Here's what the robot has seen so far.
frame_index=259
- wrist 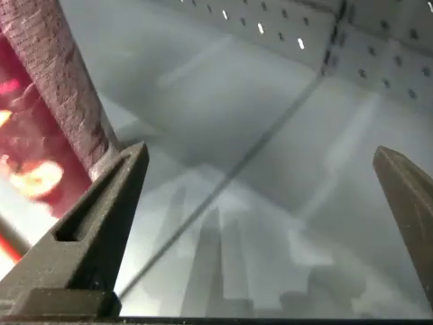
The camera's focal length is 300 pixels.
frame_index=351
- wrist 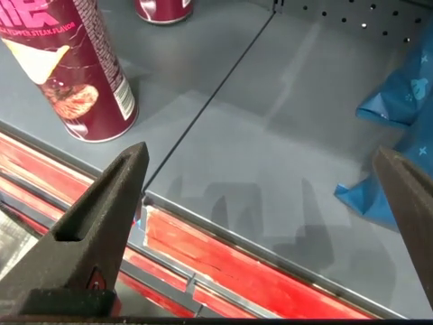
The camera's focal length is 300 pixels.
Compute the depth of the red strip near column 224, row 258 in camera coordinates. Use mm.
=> The depth is 230 mm.
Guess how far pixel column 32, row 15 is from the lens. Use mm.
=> Somewhere near 173 mm.
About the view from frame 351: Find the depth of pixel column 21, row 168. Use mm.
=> 304 mm, roughly.
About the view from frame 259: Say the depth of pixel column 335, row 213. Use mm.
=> Approximately 218 mm.
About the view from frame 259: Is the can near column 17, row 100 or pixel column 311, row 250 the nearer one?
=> The can near column 17, row 100 is the nearer one.
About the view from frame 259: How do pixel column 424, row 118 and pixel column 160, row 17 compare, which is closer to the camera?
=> Should be pixel column 424, row 118.
